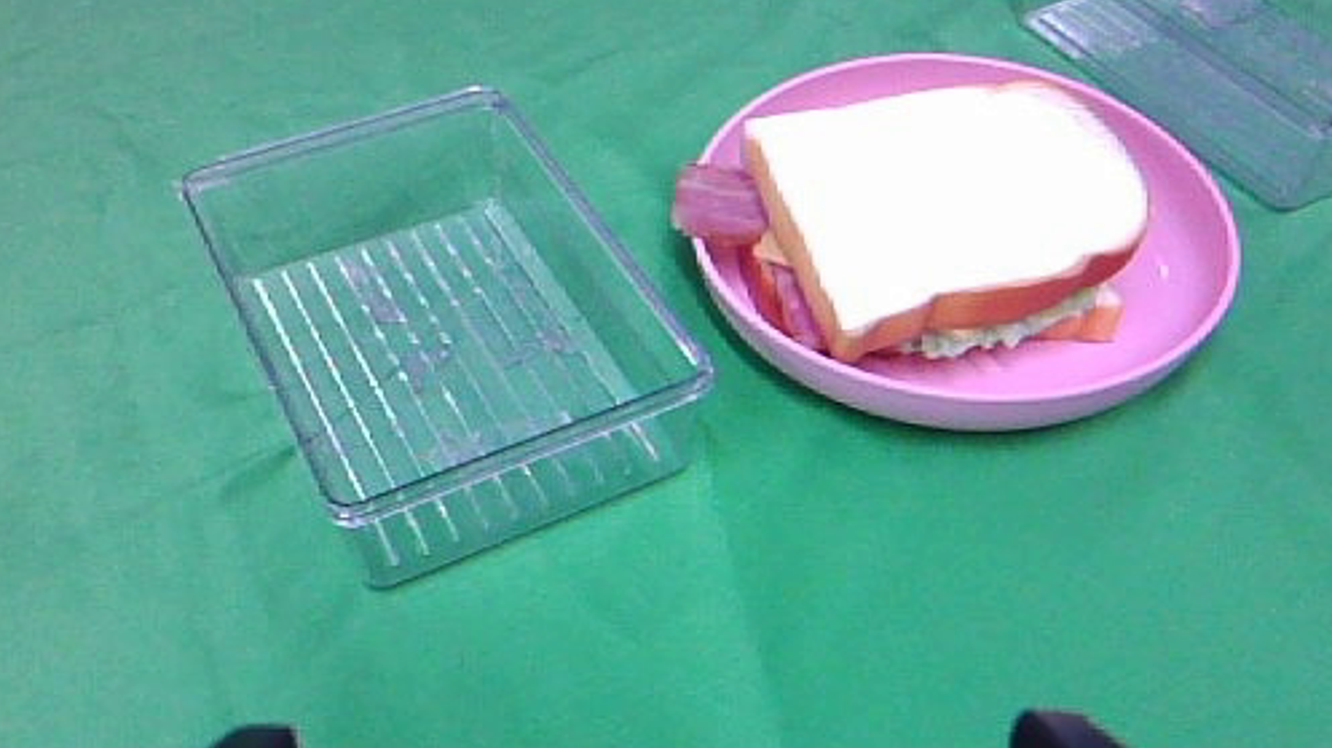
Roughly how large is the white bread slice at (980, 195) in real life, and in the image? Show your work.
Physical size: about 13.7 cm
Opposite edges: (778, 245), (1129, 159)
Size in pixels = sqrt((1129 - 778)^2 + (245 - 159)^2) = 361 px
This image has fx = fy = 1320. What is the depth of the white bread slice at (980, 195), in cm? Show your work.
Depth = focal length * physical size / size in pixels = 1320 * 13.7 / 361 = 50.1 cm
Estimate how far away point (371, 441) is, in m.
0.48
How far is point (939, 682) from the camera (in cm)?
41.2
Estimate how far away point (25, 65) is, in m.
0.64
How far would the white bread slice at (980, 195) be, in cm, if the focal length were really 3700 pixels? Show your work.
Depth = focal length * physical size / size in pixels = 3700 * 13.7 / 361 = 140.4 cm
